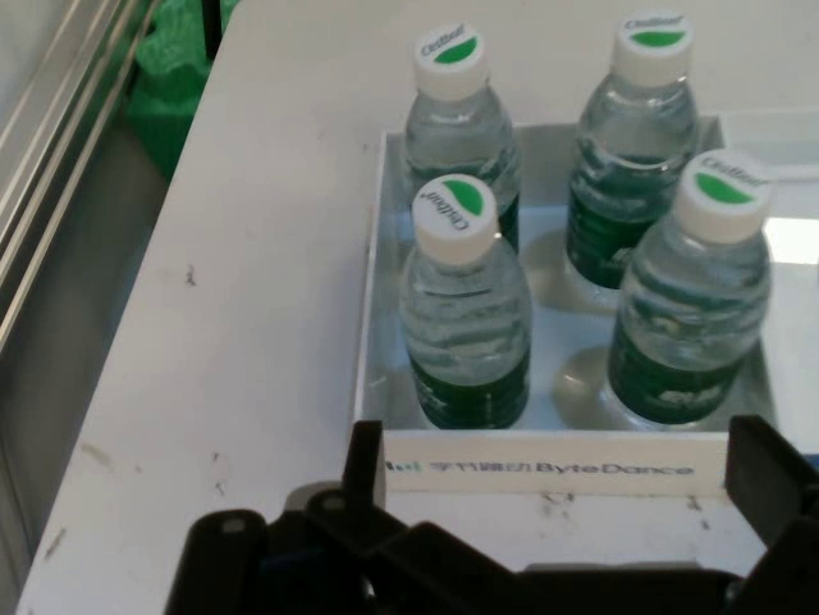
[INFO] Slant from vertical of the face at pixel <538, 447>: 1 degree
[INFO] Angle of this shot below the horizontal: 58 degrees
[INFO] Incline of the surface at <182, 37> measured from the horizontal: 4 degrees
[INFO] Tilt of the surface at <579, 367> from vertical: 89 degrees
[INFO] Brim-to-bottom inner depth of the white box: 7.9 cm
